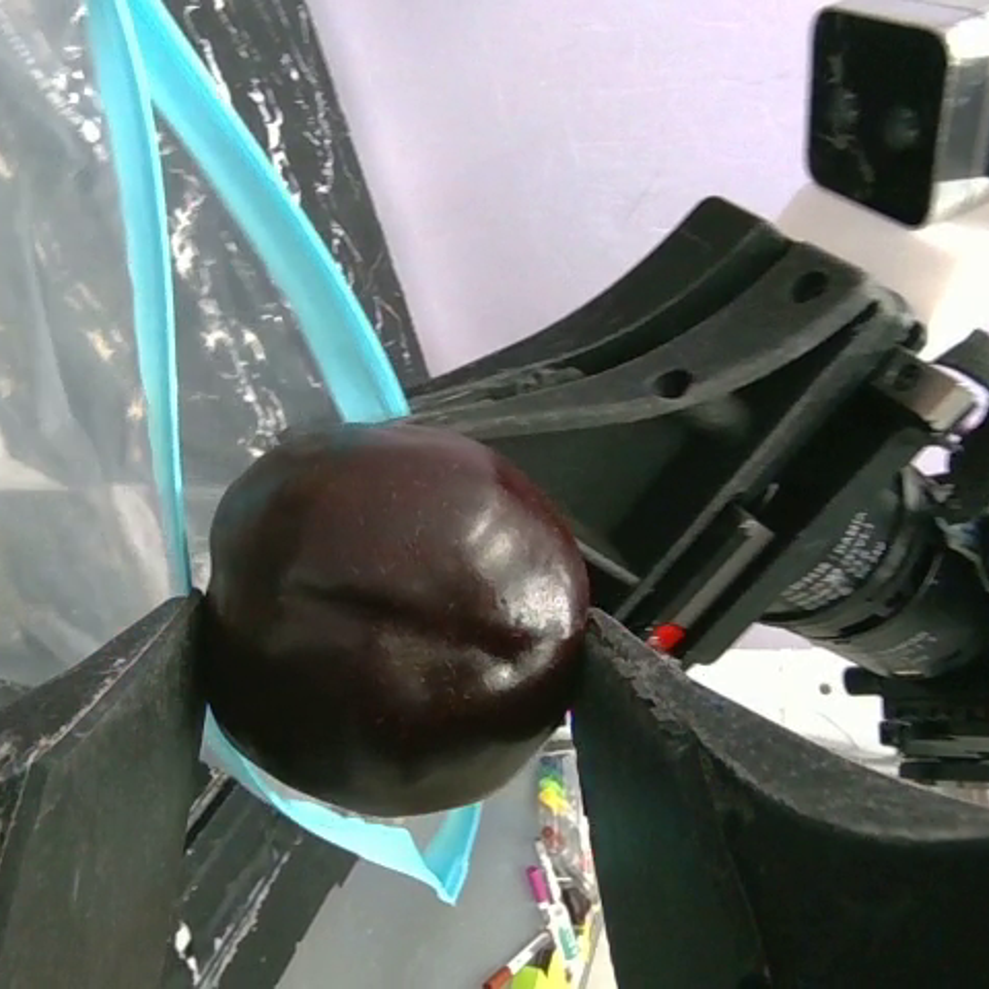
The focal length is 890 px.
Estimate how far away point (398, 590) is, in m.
0.116
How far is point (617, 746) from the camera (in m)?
0.101
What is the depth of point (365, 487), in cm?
12.1
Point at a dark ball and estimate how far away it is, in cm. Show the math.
Location: (398, 586)
Edges: (375, 815), (413, 428)
Apparent size = sqrt((413 - 375)**2 + (815 - 428)**2) = 389 px
True size ~ 5.5 cm
Distance from the camera = focal length * true size / apparent size = 890 * 5.5 / 389 = 12.6 cm
